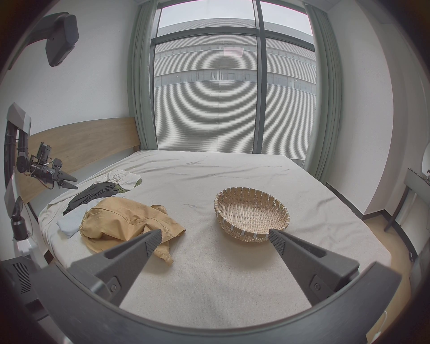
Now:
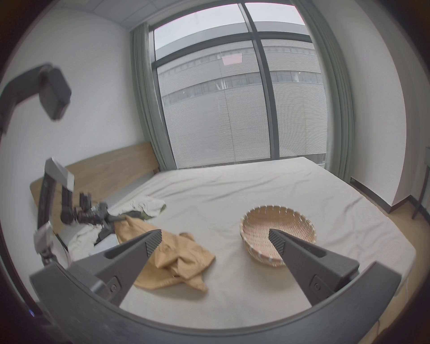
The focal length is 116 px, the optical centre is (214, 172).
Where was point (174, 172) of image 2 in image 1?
[154, 152]
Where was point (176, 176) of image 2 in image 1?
[156, 155]
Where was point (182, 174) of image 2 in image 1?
[163, 154]
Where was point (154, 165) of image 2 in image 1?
[134, 142]
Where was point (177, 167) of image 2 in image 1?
[158, 148]
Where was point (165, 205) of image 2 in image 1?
[141, 179]
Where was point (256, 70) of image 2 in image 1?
[255, 68]
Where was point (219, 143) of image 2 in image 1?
[204, 129]
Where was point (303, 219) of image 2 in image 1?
[277, 203]
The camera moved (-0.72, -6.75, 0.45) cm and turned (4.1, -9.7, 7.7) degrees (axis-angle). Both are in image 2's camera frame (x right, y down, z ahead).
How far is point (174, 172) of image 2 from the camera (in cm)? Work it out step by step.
Match in image 1: (154, 152)
Lens distortion: too large to triangulate
Depth ≈ 148.4 cm
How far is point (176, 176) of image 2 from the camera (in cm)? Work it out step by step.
Match in image 1: (156, 155)
Lens distortion: too large to triangulate
Depth ≈ 131.8 cm
